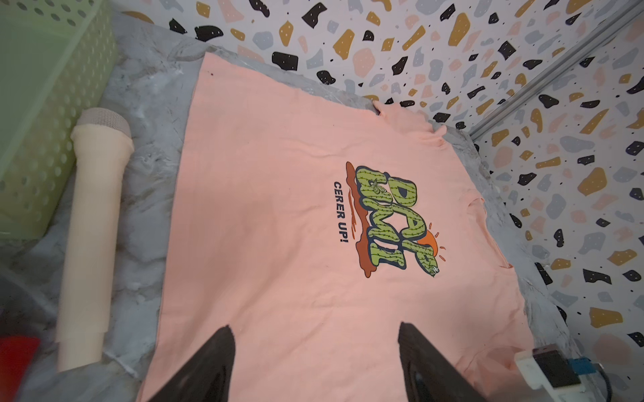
sideways offset of the smooth beige stick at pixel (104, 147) from fingertips (inches; positive means right): -8.3
fingers to the smooth beige stick forward along the approach axis (inches): 6.7
the smooth beige stick vertical alignment error from the tool axis, hand camera (inches; count up as positive): +1.6
